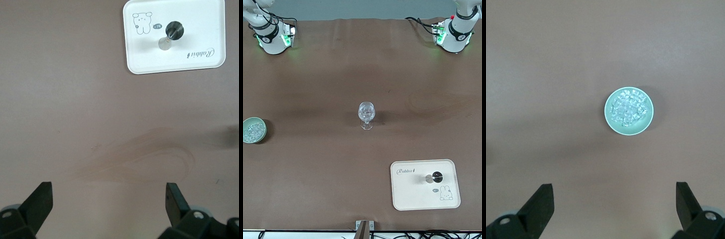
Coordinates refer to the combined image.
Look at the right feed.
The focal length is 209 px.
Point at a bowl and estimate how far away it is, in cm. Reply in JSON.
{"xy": [608, 112], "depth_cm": 59.2}
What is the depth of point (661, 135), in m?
0.632
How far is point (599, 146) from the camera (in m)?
0.640
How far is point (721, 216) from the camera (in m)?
0.102
